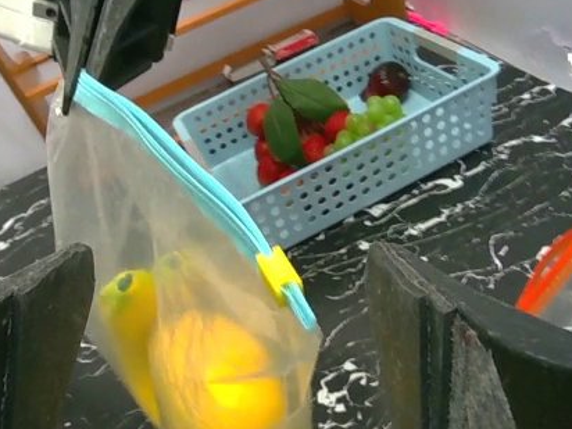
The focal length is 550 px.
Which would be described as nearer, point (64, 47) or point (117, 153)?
point (117, 153)

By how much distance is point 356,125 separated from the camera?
0.52m

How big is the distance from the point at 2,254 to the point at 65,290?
0.62 metres

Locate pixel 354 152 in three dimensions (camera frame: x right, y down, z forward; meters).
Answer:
(0.061, -0.056, 0.493)

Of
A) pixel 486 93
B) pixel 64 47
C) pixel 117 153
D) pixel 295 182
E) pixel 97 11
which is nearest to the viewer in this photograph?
pixel 117 153

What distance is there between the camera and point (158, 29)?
0.30 metres

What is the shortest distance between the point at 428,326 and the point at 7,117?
0.84 metres

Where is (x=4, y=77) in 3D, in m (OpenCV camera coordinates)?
(-0.316, -0.154, 0.589)

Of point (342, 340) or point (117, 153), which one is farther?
point (342, 340)

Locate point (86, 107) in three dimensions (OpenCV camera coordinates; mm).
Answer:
(-87, -47, 232)

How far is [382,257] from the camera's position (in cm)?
13.6

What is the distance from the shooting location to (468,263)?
46.2 centimetres

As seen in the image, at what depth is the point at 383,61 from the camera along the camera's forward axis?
685 mm

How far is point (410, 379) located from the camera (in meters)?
0.11

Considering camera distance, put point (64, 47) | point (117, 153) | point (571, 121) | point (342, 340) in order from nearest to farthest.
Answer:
point (117, 153) → point (64, 47) → point (342, 340) → point (571, 121)

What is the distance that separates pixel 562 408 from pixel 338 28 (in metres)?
0.86

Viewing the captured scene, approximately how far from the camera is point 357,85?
69.0 cm

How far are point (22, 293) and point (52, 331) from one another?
0.70 inches

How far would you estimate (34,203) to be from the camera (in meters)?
0.74

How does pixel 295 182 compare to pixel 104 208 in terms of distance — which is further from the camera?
pixel 295 182

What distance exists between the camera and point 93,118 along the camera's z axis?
0.23 metres

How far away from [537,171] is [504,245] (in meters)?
0.10

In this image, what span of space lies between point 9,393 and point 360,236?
435 mm
